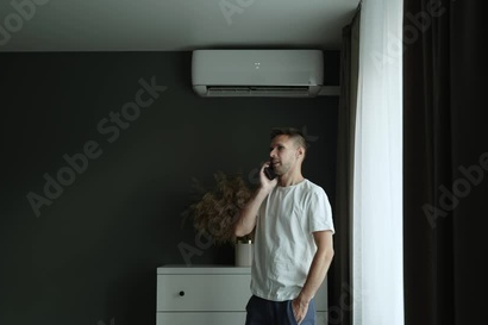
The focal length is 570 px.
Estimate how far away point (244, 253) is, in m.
3.895
